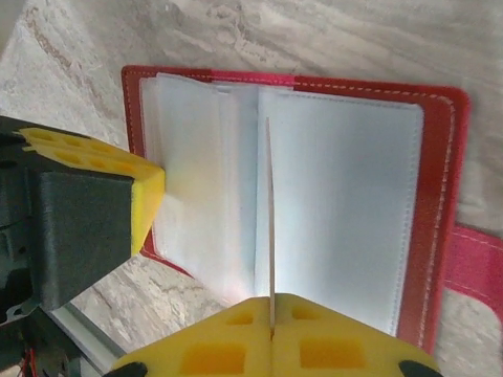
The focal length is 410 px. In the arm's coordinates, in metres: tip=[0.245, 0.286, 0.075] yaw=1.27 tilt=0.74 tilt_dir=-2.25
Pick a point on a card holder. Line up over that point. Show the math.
Card holder: pixel (440, 172)
Spot straight below the gripper: (376, 244)
Offset right in the picture ≈ 0.019 m
Offset up in the picture ≈ 0.026 m
Picture right, in the arm's axes = (cos(yaw), sin(yaw)) = (cos(1.27), sin(1.27)) = (0.296, 0.955)
Picture up, in the arm's axes = (-sin(yaw), cos(yaw)) = (-0.955, 0.296)
Move = offset right × picture right + offset up × picture up = 0.019 × (0.296, 0.955) + 0.026 × (-0.955, 0.296) = (-0.019, 0.026) m
Target = tip + move = (0.245, 0.286) + (-0.019, 0.026) = (0.226, 0.312) m
Distance to move = √((-0.019)² + 0.026²) = 0.032 m
Lined up already (within 0.02 m)? 0.032 ≥ 0.02, so no
